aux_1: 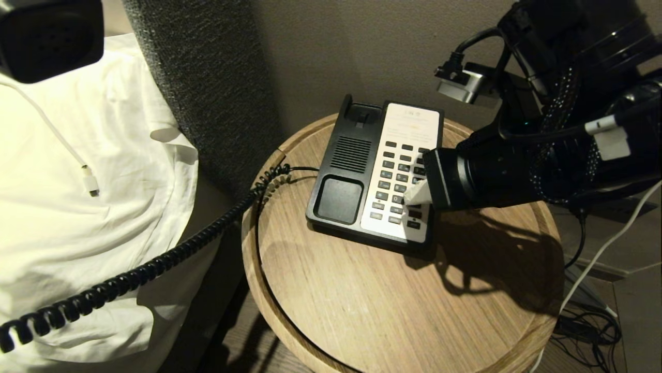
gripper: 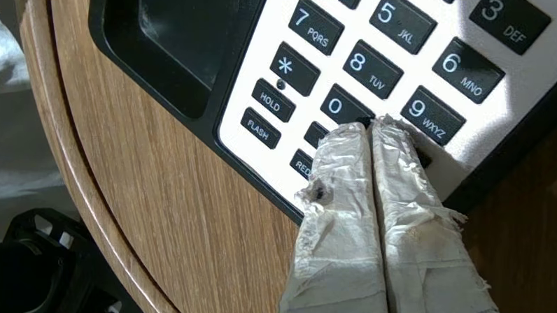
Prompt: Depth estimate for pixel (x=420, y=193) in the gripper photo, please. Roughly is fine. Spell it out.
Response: ninety-six millimetres

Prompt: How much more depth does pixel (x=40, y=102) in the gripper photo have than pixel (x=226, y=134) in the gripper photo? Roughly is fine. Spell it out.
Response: one hundred millimetres

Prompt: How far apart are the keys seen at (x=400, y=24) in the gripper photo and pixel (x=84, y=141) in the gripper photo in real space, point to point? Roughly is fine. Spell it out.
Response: two hundred six millimetres

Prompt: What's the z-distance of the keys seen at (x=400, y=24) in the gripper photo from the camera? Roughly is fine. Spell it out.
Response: one hundred nine millimetres

